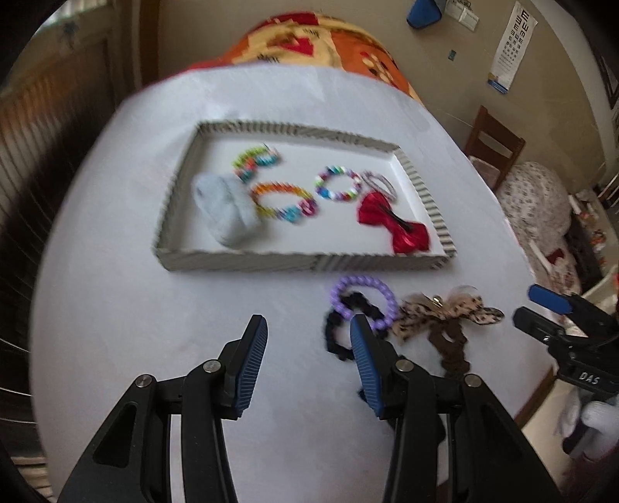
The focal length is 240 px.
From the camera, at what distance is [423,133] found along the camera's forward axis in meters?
0.476

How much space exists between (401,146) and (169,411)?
0.531m

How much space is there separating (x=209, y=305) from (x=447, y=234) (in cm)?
28.9

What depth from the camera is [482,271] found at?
31.2 cm

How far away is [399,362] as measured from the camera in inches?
3.06

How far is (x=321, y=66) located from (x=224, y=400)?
58.6cm

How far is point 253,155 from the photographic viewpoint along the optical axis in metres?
0.306

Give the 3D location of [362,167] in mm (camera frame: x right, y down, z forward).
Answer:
(85, -147, 354)

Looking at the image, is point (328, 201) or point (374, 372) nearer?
point (374, 372)

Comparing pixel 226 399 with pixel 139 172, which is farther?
pixel 139 172

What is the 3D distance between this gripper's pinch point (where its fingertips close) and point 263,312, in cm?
8.9

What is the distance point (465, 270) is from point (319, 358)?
0.847 feet

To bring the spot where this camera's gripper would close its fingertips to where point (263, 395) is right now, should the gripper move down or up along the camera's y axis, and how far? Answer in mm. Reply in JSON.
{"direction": "down", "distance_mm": 78}

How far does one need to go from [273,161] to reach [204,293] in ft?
0.666

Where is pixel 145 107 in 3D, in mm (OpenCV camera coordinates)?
(-318, -295, 308)

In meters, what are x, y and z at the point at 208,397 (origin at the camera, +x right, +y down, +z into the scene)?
(-0.031, 0.043, 0.060)

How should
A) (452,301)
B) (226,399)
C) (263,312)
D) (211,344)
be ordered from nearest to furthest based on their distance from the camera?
(226,399)
(211,344)
(263,312)
(452,301)

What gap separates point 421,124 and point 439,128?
0.075m

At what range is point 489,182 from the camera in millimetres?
899

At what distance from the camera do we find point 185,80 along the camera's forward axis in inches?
12.76

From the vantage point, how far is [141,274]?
0.193m

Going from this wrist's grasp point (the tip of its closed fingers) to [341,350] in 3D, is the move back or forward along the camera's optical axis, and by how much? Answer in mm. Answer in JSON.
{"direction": "forward", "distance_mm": 67}

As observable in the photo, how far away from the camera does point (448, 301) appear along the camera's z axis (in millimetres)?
245

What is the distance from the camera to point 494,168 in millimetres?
839

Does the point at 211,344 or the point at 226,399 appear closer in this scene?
the point at 226,399

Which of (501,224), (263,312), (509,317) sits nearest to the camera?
(263,312)

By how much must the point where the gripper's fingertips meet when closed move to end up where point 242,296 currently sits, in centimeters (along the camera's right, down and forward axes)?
(-6.1, -0.1, 8.0)
